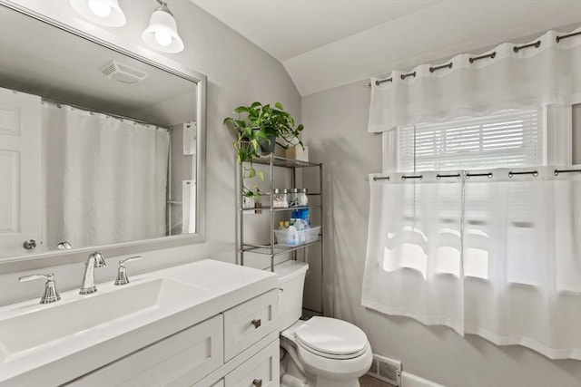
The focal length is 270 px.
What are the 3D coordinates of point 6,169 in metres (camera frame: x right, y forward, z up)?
(-0.94, 0.90, 0.08)

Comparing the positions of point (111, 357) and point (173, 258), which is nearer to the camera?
point (111, 357)

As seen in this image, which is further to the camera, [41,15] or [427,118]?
[427,118]

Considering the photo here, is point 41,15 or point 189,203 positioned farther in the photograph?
point 189,203

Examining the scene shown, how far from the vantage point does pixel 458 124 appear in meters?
1.68

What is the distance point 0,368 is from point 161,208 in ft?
2.75

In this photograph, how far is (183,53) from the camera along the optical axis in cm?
143

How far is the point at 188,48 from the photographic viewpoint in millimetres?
1456

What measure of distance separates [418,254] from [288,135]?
1216mm

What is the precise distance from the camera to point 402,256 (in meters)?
1.79

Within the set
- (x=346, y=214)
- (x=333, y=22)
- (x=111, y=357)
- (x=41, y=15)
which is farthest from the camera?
(x=346, y=214)

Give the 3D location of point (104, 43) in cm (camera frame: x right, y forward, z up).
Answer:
(-77, 113, 62)

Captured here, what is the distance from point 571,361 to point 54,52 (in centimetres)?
269

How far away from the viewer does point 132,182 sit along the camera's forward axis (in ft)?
4.04

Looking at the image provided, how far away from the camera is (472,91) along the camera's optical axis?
160 cm

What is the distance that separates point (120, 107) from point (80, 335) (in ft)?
3.04

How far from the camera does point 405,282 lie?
1780 millimetres

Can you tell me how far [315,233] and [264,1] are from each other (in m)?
1.50

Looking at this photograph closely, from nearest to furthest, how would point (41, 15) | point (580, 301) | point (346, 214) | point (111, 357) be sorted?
point (111, 357)
point (41, 15)
point (580, 301)
point (346, 214)

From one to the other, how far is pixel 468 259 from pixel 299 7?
5.73 feet

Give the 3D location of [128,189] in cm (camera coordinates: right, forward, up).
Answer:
(-73, 122, 2)

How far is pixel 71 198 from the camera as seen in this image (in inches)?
41.3

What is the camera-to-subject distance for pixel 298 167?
2.25 m
